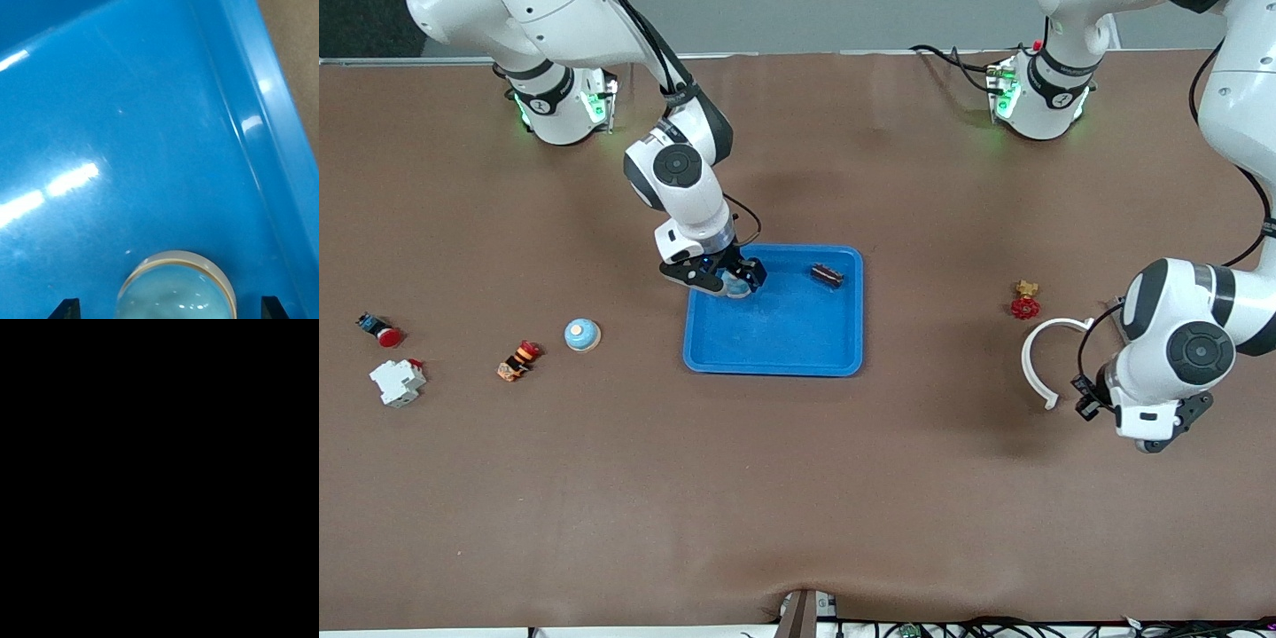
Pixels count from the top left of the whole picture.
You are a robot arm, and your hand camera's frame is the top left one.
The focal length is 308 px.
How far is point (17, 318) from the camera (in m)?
0.18
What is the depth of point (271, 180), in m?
0.14
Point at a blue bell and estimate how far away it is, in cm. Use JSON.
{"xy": [173, 318], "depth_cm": 13.0}
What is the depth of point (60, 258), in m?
0.18
